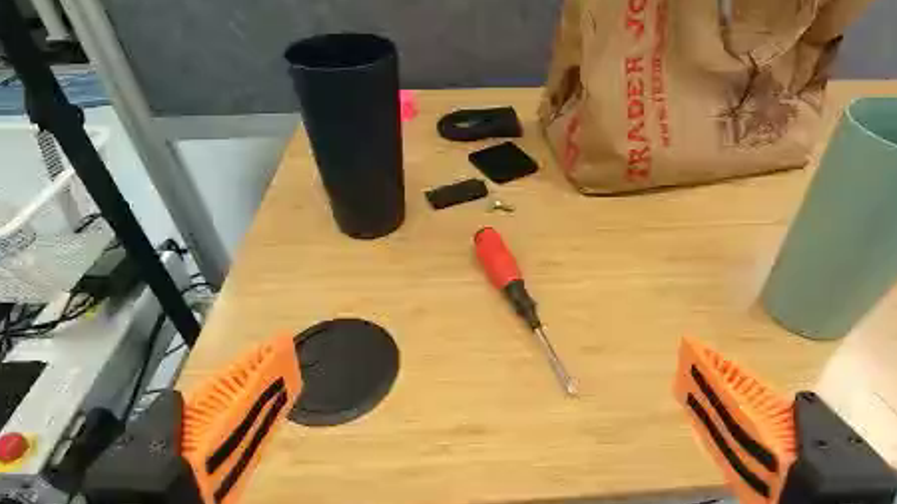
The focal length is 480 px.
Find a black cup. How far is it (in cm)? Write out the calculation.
Position in the image: (353, 144)
Edge pixels: (339, 32), (360, 238)
Span in the image = √((360 − 339)² + (238 − 32)²) = 207 px
True span ≈ 18.4 cm
Depth = focal length × true span ÷ span in the image = 480 × 18.4 ÷ 207 = 42.7 cm
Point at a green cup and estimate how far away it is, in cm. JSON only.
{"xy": [876, 224], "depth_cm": 29.7}
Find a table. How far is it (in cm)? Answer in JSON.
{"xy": [529, 453], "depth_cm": 30.3}
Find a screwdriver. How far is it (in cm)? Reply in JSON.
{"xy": [507, 271], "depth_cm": 40.3}
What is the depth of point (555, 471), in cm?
29.4
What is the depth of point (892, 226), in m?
0.293
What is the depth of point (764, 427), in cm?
12.8
